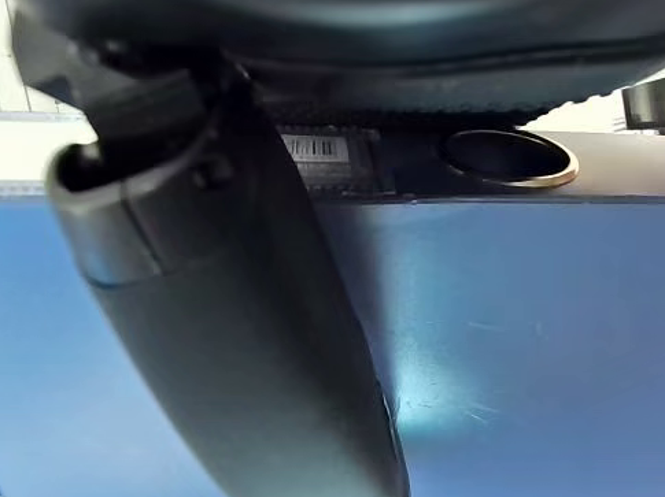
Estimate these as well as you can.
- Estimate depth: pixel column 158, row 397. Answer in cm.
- around 6.3 cm
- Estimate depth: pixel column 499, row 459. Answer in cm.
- around 9.7 cm
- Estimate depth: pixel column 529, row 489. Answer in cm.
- around 10.1 cm
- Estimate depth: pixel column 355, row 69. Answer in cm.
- around 5.4 cm
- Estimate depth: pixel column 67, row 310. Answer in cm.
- around 8.2 cm
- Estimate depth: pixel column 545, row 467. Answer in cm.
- around 9.8 cm
